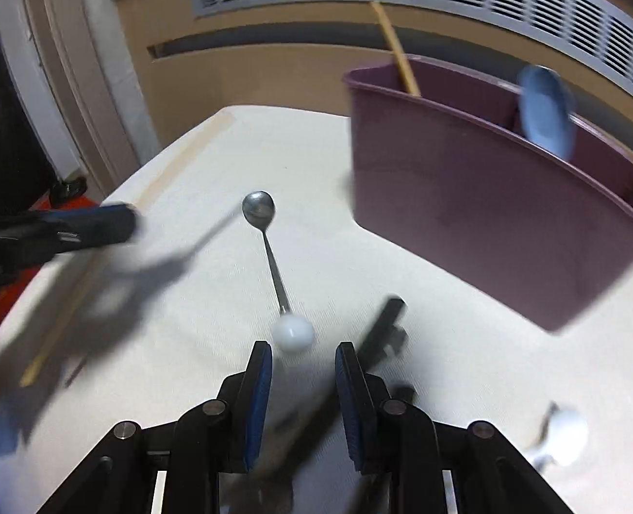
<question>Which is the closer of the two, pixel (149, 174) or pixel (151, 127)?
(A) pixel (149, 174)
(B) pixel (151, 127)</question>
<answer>A</answer>
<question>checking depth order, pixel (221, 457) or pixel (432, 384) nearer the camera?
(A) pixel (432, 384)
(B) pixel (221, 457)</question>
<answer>B</answer>
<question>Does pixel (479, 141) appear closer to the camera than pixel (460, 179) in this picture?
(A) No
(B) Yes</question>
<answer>B</answer>
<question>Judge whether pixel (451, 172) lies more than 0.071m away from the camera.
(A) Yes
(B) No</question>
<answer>A</answer>
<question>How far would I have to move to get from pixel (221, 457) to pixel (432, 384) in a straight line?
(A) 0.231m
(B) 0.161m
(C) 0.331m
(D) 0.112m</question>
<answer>D</answer>
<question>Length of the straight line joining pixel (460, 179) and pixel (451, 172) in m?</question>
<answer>0.006m</answer>
